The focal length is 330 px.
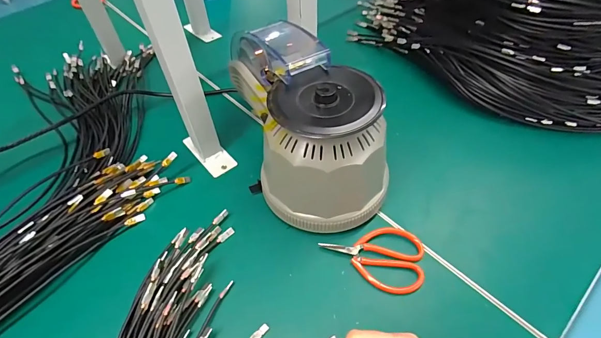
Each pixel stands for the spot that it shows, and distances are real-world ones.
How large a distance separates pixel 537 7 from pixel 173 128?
1.833ft

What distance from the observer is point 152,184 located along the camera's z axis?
0.452 metres

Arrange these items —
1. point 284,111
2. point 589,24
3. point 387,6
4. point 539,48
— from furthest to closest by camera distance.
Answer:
point 387,6, point 539,48, point 589,24, point 284,111

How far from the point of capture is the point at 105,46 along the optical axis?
63.9 cm

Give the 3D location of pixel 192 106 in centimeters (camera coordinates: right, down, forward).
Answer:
(-13.2, -7.6, 40.9)

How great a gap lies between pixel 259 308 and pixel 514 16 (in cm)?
52.5

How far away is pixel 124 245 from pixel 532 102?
61.3cm

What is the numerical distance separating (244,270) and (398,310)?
0.566 ft

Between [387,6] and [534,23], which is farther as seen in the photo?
[387,6]

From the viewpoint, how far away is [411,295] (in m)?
0.346

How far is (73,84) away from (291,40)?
16.58 inches

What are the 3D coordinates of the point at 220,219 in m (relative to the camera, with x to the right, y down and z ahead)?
(-0.100, 0.064, 0.410)

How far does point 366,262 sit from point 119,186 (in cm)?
32.5

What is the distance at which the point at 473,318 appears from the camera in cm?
32.9

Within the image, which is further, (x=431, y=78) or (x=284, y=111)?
(x=431, y=78)

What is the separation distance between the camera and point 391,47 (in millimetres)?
657

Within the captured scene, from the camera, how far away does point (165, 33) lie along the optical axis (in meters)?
0.342

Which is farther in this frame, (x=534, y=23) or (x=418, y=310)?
(x=534, y=23)

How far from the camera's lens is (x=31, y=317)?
366 mm

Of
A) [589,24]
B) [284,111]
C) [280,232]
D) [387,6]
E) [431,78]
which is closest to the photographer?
[284,111]

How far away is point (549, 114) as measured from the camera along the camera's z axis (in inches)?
19.63

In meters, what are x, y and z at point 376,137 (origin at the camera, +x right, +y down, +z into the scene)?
(0.078, -0.032, 0.344)

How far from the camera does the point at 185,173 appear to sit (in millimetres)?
472
